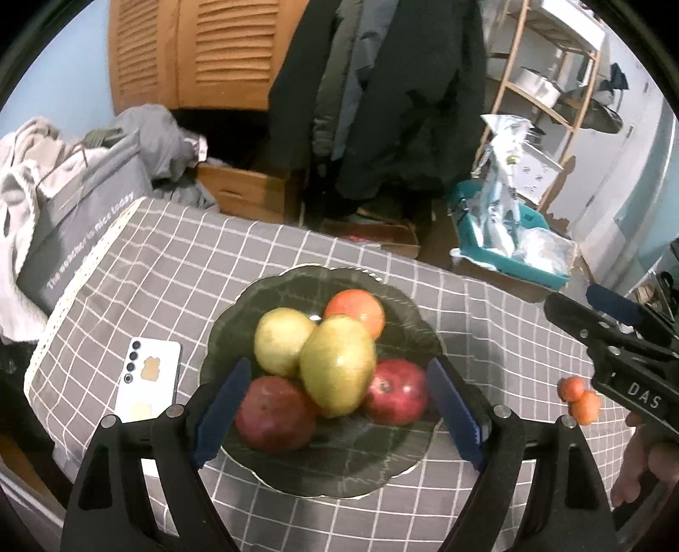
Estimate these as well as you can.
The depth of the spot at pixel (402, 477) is 21 centimetres.
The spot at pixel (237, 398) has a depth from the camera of 9 centimetres.
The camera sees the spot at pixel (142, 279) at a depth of 29 centimetres.
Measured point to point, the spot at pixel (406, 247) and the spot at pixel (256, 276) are 50 centimetres apart.
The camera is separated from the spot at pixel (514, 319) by 35 centimetres.
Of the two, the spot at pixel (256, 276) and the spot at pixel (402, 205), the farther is the spot at pixel (402, 205).
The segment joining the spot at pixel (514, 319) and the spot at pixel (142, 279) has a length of 56 centimetres.
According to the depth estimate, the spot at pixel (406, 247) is 72 centimetres from the camera.
